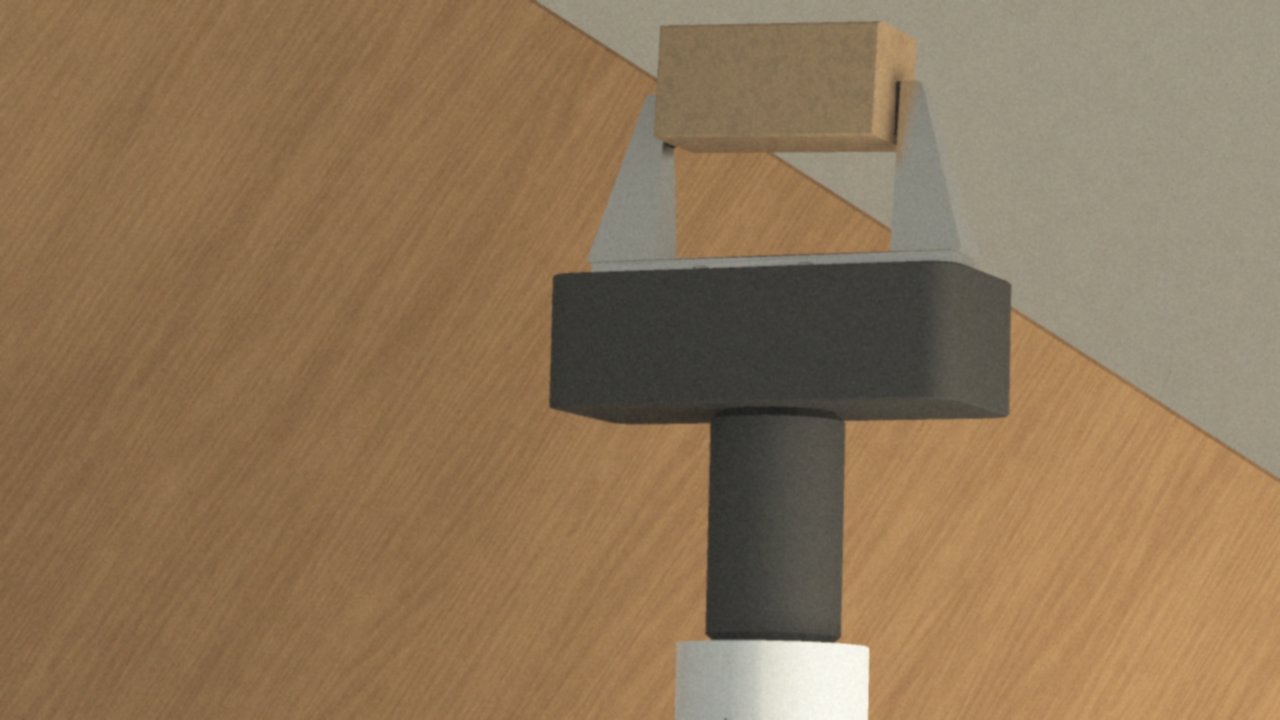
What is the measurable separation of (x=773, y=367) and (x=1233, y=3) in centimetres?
127.5

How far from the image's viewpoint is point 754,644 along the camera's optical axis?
1.260m

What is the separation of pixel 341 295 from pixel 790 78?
10.57 inches

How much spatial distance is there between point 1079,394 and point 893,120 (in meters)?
0.257

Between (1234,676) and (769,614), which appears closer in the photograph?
(769,614)

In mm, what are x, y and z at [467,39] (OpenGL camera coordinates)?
(-62, 114, -1523)

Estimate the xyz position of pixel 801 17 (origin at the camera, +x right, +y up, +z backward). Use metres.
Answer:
(0.093, 0.197, -2.461)

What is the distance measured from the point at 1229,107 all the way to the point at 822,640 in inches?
49.33

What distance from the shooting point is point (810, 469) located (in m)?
1.276

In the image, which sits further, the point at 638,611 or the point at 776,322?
the point at 638,611

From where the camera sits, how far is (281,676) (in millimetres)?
1476

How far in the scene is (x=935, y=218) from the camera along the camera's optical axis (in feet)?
4.178

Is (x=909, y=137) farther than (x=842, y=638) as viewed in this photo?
No

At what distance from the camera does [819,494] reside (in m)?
1.277

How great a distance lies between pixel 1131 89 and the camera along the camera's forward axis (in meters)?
2.471

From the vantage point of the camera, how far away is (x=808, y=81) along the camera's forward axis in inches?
50.65

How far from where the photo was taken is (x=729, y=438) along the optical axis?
1.281 m
